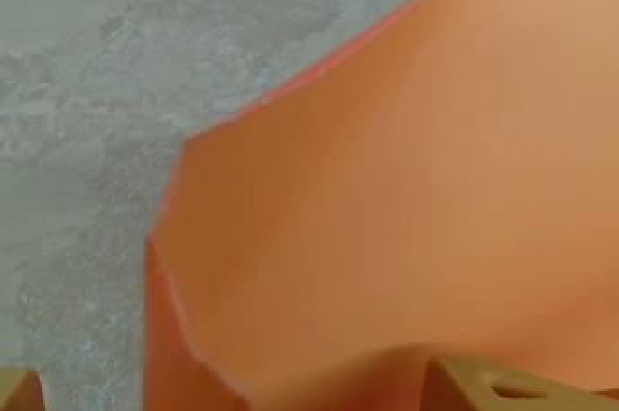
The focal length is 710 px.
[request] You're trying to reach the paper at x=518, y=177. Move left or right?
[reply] It's right for the paper at x=518, y=177.
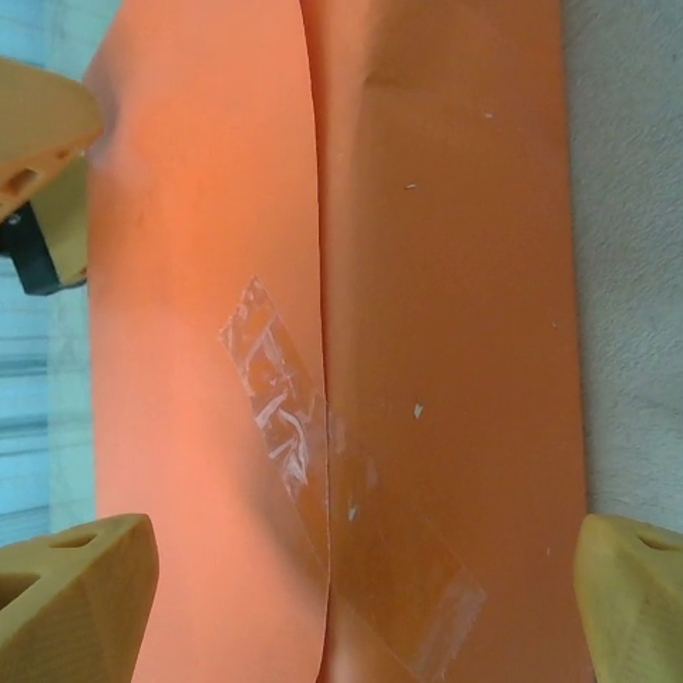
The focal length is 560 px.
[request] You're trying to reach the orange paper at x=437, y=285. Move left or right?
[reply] It's right for the orange paper at x=437, y=285.
